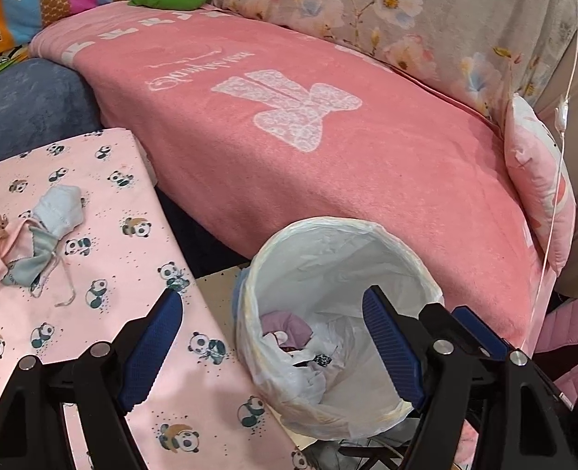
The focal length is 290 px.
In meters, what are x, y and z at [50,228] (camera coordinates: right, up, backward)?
(-0.255, 0.002, -0.228)

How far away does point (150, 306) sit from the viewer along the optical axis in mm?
248

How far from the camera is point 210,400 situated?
21.3 cm

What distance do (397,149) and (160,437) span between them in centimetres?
52.6

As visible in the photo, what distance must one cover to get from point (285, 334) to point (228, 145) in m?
0.297

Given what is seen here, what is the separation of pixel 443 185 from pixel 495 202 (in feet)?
0.482

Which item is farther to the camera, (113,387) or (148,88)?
(148,88)

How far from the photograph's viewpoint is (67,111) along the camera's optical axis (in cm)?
49.6

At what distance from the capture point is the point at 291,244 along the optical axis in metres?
0.344

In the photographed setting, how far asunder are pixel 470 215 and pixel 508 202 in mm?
178

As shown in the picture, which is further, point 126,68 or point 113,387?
point 126,68

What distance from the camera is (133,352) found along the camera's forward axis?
0.074 meters

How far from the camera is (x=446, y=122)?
0.606 metres

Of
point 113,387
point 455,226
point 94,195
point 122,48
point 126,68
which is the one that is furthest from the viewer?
point 122,48

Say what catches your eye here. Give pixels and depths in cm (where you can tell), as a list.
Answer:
- scraps (35, 240): 21.8 cm
- trash bin (337, 328): 50.4 cm
- pink panda cloth (35, 352)
- pink blanket (313, 152): 39.0 cm

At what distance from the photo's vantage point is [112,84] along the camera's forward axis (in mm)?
431

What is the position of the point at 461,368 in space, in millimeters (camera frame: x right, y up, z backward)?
(51, -40, -66)

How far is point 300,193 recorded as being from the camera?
378 mm
